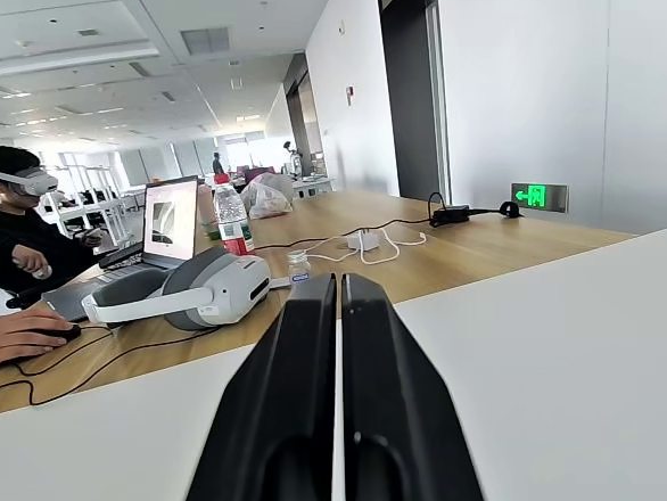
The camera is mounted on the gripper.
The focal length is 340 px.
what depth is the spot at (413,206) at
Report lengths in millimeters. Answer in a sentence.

The depth of the spot at (413,206) is 1157 millimeters.

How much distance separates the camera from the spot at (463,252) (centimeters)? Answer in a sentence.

Relative to the camera, the spot at (463,252) sits at a depth of 66.0 centimeters.

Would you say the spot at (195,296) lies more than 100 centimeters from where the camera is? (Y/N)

N

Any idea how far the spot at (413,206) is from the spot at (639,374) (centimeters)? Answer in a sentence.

The actual distance between the spot at (413,206) and the spot at (639,374) is close to 91.0 centimeters.

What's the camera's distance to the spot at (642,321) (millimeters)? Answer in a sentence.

Along the camera's viewing axis, the spot at (642,321) is 352 millimeters out.

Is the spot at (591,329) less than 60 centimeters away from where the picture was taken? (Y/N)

Y

